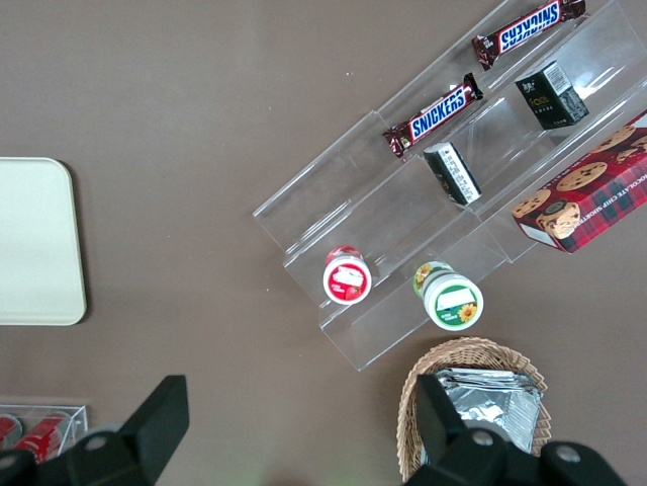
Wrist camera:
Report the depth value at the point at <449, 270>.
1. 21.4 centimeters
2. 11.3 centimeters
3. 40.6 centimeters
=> 3
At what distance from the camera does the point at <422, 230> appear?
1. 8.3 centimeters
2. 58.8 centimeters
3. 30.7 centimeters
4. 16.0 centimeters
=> 2
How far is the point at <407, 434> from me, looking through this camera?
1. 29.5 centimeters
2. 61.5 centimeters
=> 2
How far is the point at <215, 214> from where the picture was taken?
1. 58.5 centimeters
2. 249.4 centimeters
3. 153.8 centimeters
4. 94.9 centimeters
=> 1
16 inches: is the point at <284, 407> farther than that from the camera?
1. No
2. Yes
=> 2
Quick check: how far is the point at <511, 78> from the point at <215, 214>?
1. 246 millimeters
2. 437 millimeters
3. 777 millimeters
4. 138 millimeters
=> 2
